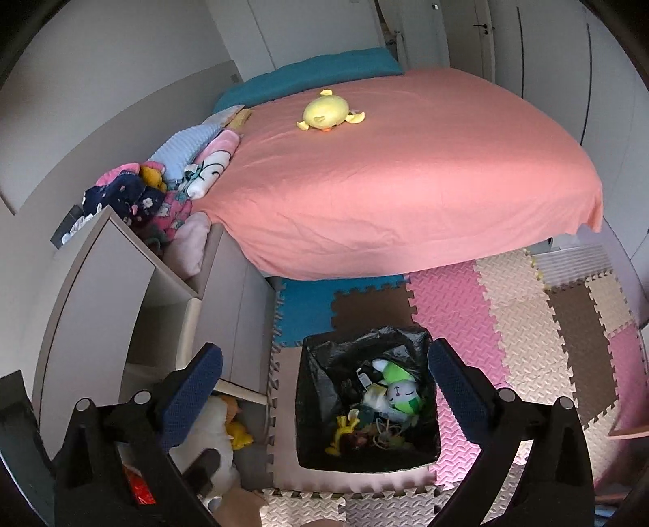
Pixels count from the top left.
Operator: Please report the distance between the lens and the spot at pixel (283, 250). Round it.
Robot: 77 cm
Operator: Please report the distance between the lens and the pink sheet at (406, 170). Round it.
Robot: 60 cm
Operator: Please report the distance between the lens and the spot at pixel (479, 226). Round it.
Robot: 67 cm
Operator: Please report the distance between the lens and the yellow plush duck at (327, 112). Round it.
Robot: 76 cm
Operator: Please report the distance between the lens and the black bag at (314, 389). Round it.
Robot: 57 cm
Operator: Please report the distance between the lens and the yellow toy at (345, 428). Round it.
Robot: 57 cm
